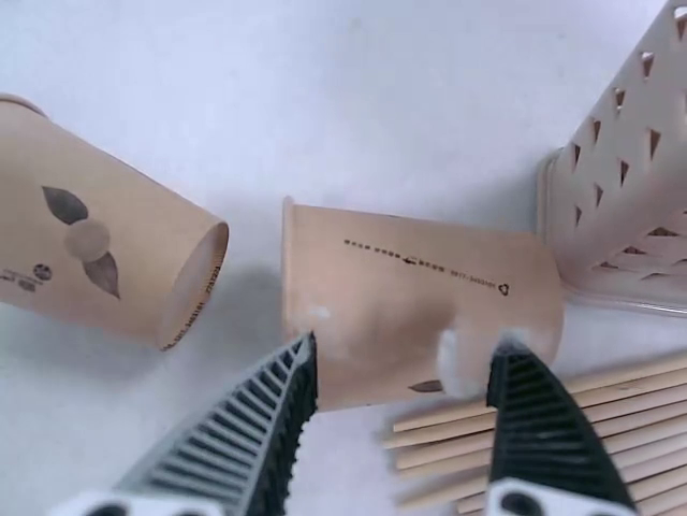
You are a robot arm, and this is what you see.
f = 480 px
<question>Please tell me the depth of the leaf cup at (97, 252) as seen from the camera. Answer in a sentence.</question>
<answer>I'd estimate 14.8 centimeters.</answer>
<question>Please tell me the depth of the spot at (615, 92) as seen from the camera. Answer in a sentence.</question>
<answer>I'd estimate 15.6 centimeters.</answer>
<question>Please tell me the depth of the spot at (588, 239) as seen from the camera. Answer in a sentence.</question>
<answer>I'd estimate 16.5 centimeters.</answer>
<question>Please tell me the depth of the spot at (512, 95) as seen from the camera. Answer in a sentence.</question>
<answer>I'd estimate 22.7 centimeters.</answer>
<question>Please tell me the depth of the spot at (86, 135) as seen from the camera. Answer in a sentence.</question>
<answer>I'd estimate 22.6 centimeters.</answer>
